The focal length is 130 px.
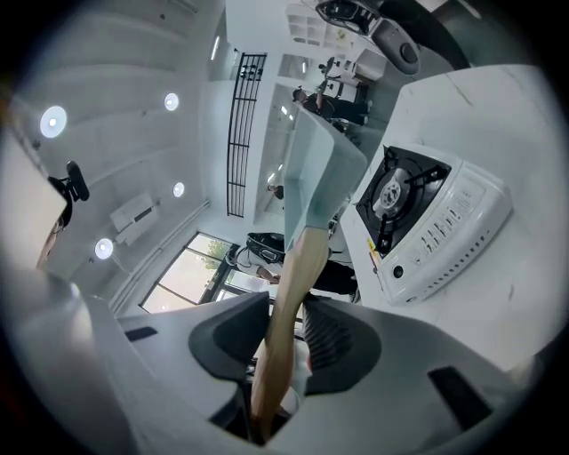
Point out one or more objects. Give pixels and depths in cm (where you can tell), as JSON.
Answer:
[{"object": "tilted pan", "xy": [320, 173]}, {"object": "handle", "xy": [289, 293], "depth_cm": 8.6}, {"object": "stove", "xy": [428, 222]}]

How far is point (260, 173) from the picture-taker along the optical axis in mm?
4989

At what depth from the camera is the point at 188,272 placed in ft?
13.384

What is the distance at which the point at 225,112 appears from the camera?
3.634 m

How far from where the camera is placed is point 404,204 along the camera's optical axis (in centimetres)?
24.6

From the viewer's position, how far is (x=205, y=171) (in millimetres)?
5104

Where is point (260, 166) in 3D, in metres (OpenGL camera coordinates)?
(-0.933, 2.185, -4.710)

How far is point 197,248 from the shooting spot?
15.993 ft

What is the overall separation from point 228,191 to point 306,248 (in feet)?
20.403

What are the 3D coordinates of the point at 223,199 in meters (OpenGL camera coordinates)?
(-2.846, 1.193, -5.828)

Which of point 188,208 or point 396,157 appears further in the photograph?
point 188,208

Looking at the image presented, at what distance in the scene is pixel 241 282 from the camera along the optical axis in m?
4.465

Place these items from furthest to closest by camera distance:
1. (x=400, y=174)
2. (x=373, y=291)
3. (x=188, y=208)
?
1. (x=188, y=208)
2. (x=373, y=291)
3. (x=400, y=174)

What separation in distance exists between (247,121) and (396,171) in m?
5.204

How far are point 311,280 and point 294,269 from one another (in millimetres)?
14

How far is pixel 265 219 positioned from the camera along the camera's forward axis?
642.7 cm

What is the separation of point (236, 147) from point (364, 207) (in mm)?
5344

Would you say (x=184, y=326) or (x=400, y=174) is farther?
(x=400, y=174)
